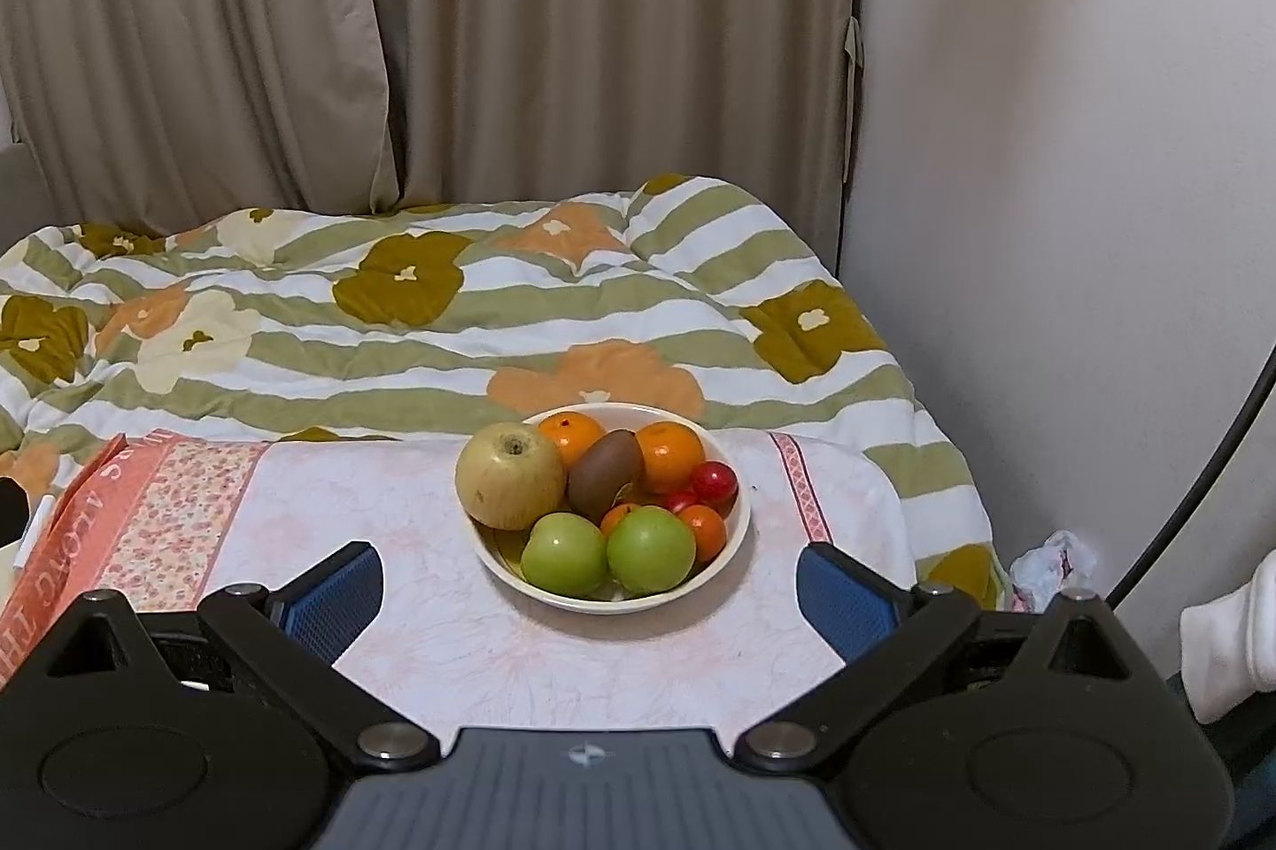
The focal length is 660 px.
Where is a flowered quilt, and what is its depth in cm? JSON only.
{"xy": [432, 318], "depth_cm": 104.5}
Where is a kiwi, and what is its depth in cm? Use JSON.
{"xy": [605, 473], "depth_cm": 43.4}
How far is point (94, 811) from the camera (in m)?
0.036
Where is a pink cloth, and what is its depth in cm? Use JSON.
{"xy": [432, 628], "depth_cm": 40.2}
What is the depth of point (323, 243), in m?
1.262
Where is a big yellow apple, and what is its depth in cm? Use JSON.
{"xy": [511, 475], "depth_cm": 40.6}
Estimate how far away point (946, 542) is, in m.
0.628
